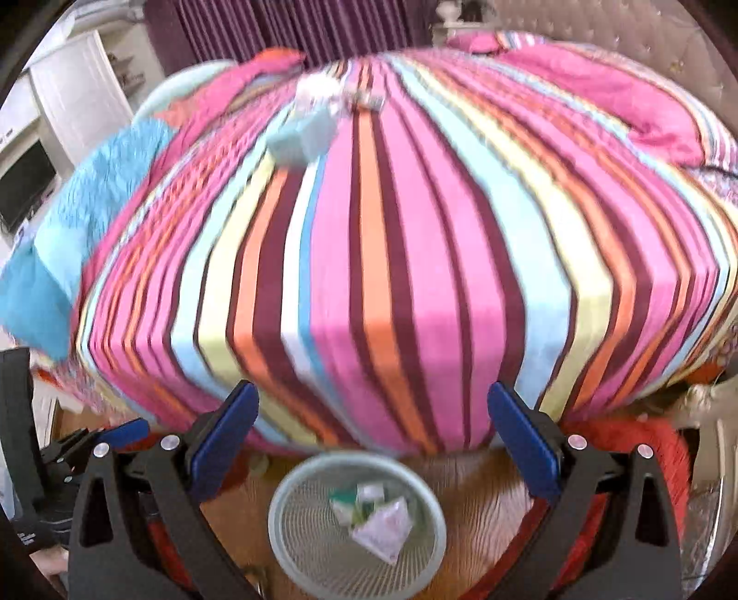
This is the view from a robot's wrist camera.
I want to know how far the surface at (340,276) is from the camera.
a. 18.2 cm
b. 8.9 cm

a

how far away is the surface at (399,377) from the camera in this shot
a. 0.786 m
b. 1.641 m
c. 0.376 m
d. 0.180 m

d

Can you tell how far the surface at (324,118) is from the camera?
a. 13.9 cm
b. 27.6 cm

b

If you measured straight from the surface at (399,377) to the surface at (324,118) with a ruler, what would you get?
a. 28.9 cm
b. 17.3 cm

a

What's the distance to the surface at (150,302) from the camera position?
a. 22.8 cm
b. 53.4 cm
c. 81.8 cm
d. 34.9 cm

a

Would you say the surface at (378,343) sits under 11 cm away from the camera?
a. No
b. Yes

a

